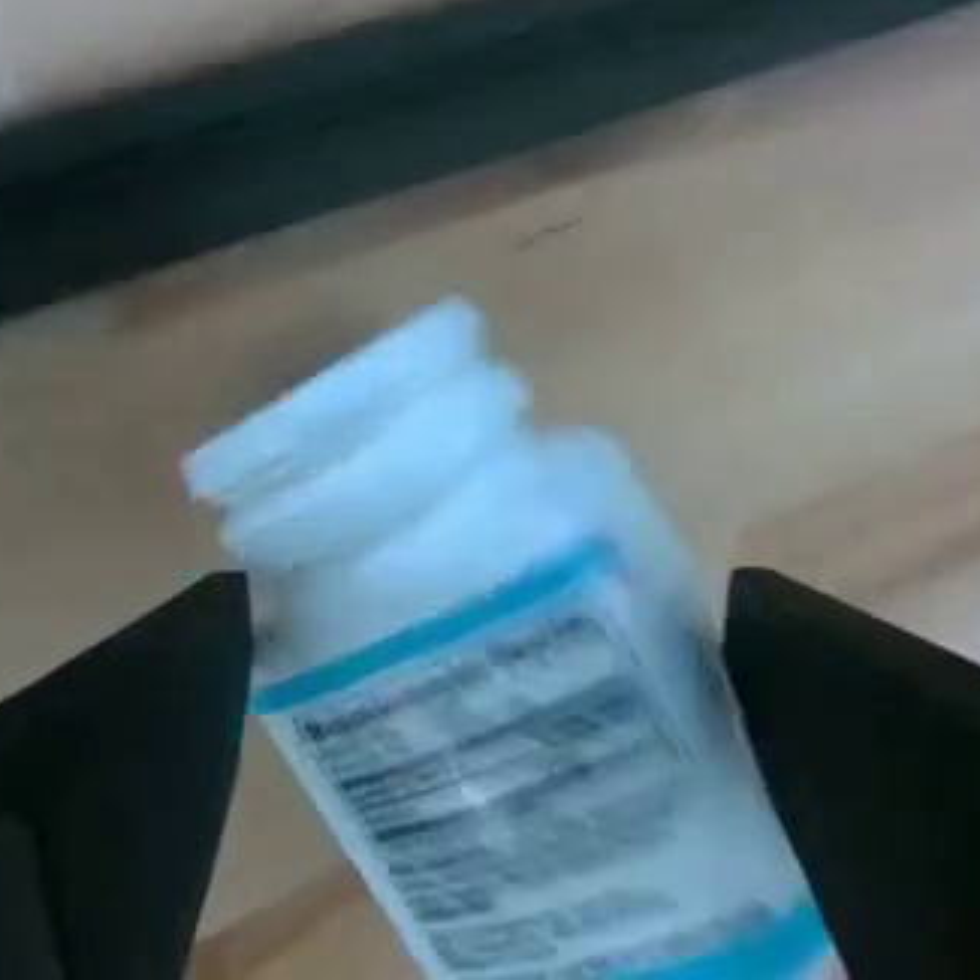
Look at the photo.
[request] To aim at the bottle, where should the TCP go, across and up or down in cm?
[reply] Right by 0.1cm, then down by 0.6cm
[request] distance camera the bottle
Use cm.
[reply] 10.4cm
